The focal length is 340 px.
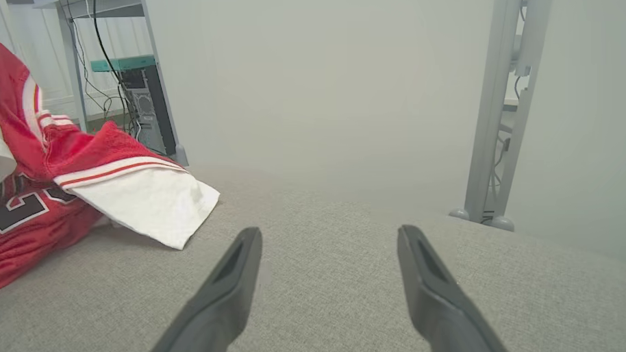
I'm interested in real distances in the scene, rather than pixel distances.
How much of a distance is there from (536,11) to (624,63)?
13.7 centimetres

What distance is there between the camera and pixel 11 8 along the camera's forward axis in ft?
6.89

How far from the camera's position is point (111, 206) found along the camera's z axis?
33.4 centimetres

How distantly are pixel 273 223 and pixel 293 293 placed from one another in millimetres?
122

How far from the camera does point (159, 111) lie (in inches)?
70.02

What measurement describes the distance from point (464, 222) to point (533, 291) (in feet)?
0.40

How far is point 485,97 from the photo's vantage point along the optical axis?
0.56 metres

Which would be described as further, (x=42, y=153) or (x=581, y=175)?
(x=581, y=175)

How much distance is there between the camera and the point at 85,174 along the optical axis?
0.34 meters

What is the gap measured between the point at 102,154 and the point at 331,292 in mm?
280

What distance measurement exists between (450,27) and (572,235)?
0.40m

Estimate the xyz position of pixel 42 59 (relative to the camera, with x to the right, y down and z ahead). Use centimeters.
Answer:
(-174.2, -74.4, 224.7)

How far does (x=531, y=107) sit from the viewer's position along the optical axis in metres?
0.53

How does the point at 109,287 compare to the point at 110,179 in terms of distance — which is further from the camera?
the point at 110,179

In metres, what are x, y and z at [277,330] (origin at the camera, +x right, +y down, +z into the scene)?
(-0.024, 0.104, 0.220)

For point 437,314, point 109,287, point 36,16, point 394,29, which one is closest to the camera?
point 437,314

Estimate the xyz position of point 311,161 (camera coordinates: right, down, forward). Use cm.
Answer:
(-0.6, -3.3, 84.3)

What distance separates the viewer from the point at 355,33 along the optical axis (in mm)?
669

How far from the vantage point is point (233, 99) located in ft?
3.10

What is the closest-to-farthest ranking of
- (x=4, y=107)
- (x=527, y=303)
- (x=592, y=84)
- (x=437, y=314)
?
1. (x=437, y=314)
2. (x=527, y=303)
3. (x=4, y=107)
4. (x=592, y=84)

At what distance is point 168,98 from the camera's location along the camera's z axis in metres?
1.13

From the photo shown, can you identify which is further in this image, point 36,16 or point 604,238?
point 36,16

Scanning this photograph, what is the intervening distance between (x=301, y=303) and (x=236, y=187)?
0.27m
